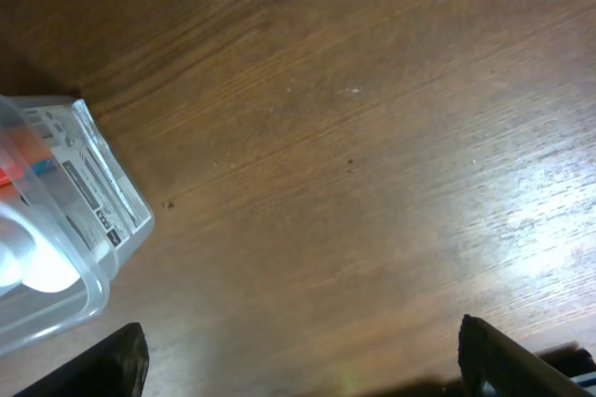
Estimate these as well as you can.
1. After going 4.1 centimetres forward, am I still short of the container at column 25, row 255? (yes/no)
Yes.
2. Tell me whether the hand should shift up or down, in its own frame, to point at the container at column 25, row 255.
It's down in the gripper's frame.
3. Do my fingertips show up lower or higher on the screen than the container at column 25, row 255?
The fingertips are lower in the photo.
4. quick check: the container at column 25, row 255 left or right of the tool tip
Left, as far as I can tell.
